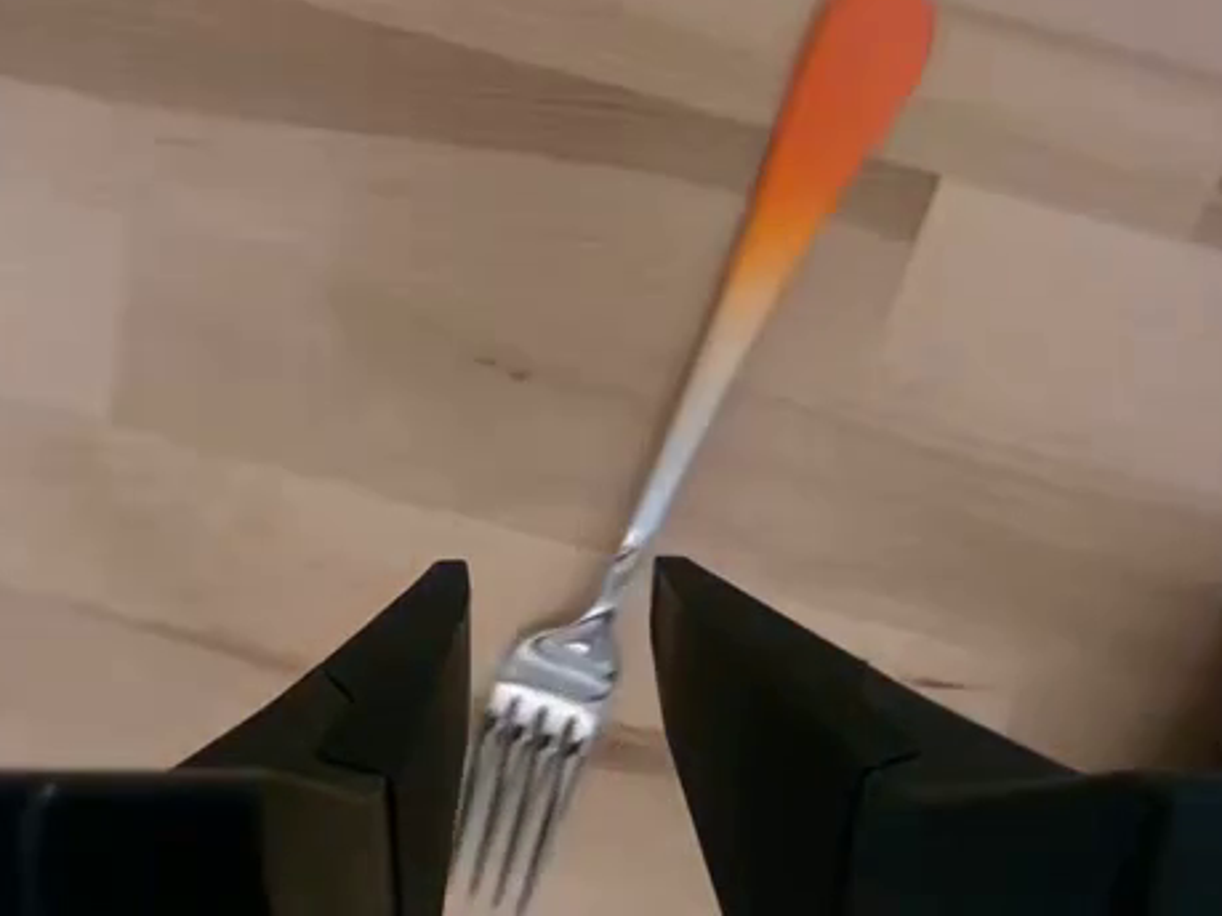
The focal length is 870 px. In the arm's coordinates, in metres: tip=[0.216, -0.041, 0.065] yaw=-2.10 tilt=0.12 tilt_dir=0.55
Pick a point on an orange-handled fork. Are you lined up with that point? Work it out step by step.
Orange-handled fork: pixel (863, 54)
Spot straight below the gripper: (577, 420)
Offset right in the image ~ 0.049 m
Offset up in the image ~ 0.070 m
Image right, in the arm's axes = (cos(yaw), sin(yaw)) = (cos(-2.10), sin(-2.10)) = (-0.505, -0.863)
Image up, in the arm's axes = (-sin(yaw), cos(yaw)) = (0.863, -0.505)
Move = offset right * image right + offset up * image up = 0.049 * (-0.505, -0.863) + 0.070 * (0.863, -0.505) = (0.036, -0.078) m
Target = tip + move = (0.216, -0.041) + (0.036, -0.078) = (0.252, -0.119) m
Distance to move = sqrt(0.036**2 + (-0.078)**2) = 0.086 m
Lined up (within 0.02 m)? 0.086 >= 0.02, so no
